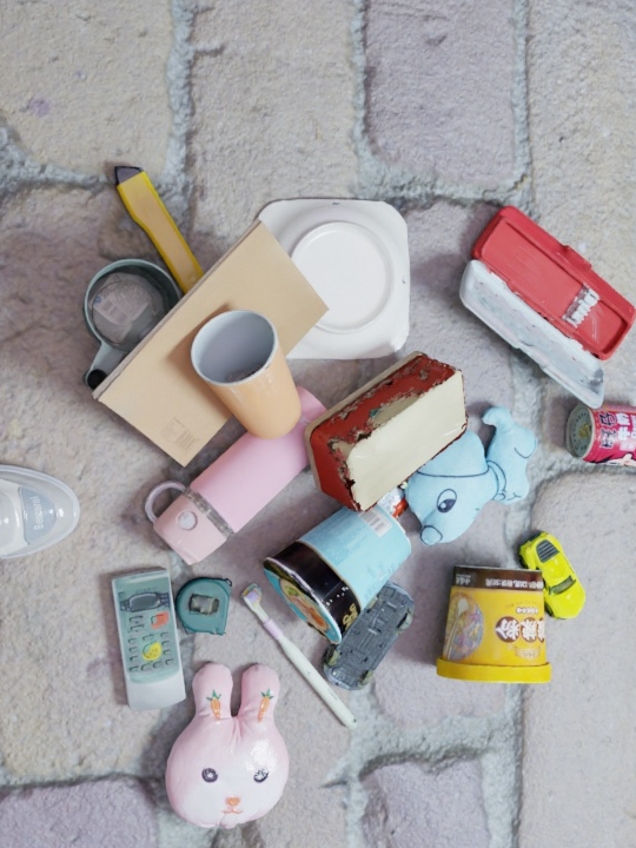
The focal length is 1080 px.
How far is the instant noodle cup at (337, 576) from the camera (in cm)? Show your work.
Edge pixels: (277, 591), (405, 505)
Physical span across the line of sight ≈ 15.3 cm
Span in pixels = sqrt((405 - 277)^2 + (591 - 505)^2) = 154 px
Distance from the camera = focal length * physical span / span in pixels = 1080 * 15.3 / 154 = 107.3 cm
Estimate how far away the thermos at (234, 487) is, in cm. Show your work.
Edge pixels: (154, 530), (325, 409)
Physical span across the line of sight ≈ 20.5 cm
Span in pixels = sqrt((325 - 154)^2 + (530 - 409)^2) = 209 px
Distance from the camera = focal length * physical span / span in pixels = 1080 * 20.5 / 209 = 105.9 cm
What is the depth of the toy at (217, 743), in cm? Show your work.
Edge pixels: (220, 663), (220, 827)
Physical span across the line of sight ≈ 16.2 cm
Span in pixels = 827 - 663 = 164 px
Distance from the camera = focal length * physical span / span in pixels = 1080 * 16.2 / 164 = 106.7 cm
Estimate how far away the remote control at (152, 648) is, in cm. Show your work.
Edge pixels: (139, 571), (158, 709)
Physical span across the line of sight ≈ 13.6 cm
Span in pixels = sqrt((158 - 139)^2 + (709 - 571)^2) = 139 px
Distance from the camera = focal length * physical span / span in pixels = 1080 * 13.6 / 139 = 105.7 cm
